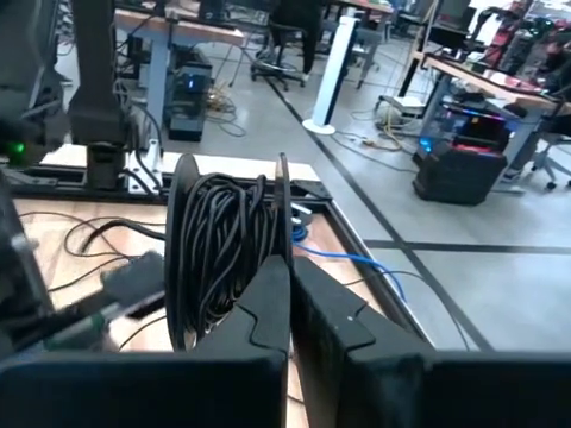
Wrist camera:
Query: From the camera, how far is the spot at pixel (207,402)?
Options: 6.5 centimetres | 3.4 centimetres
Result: 3.4 centimetres
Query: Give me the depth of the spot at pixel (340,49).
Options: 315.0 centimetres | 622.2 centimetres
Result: 315.0 centimetres
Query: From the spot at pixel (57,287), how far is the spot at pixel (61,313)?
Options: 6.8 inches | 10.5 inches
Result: 10.5 inches
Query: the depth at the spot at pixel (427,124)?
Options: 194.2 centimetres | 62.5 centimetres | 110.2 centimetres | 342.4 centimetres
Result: 342.4 centimetres
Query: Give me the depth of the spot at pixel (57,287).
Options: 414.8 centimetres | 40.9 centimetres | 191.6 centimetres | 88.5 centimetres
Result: 40.9 centimetres
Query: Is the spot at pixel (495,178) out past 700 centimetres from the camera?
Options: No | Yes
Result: No
